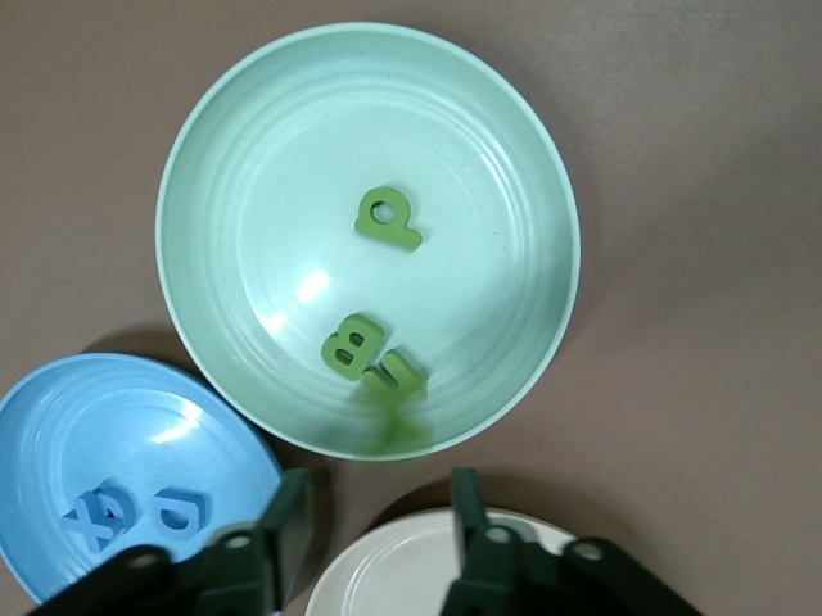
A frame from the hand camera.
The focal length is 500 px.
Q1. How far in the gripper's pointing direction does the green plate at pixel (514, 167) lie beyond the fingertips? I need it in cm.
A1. 7.0

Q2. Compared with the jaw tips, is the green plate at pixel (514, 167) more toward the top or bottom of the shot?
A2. top

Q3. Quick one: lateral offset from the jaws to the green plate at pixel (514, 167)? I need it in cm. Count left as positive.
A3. -5.6

